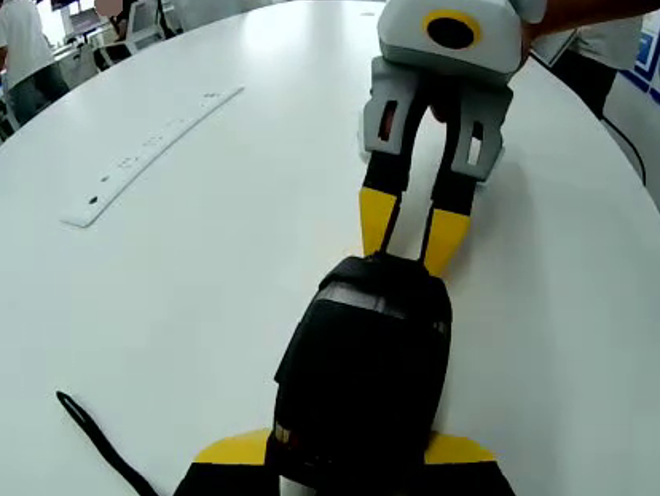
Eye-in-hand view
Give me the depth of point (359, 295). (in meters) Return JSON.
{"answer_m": 0.085}
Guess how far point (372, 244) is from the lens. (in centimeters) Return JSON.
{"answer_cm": 18.3}
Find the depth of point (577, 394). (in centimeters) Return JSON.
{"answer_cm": 14.0}
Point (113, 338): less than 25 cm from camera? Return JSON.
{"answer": true}
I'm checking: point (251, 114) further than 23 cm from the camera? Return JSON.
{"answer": true}
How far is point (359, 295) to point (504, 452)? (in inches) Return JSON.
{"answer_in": 4.8}
